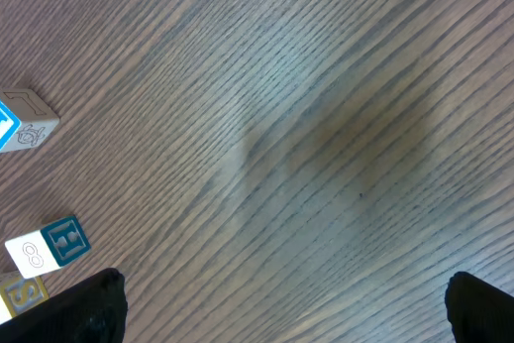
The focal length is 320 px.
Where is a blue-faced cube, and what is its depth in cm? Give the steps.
Pixel: (17, 119)
Endpoints: (19, 89), (19, 149)
Size in the image = 149 - 89 = 60 px
Physical size: about 4.1 cm
Distance from the camera = focal length * physical size / size in the image = 320 * 4.1 / 60 = 21.9 cm
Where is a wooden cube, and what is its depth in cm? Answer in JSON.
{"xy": [11, 293], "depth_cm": 23.9}
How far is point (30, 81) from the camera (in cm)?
22.5
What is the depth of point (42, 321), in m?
0.063
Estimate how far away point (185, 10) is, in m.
0.202
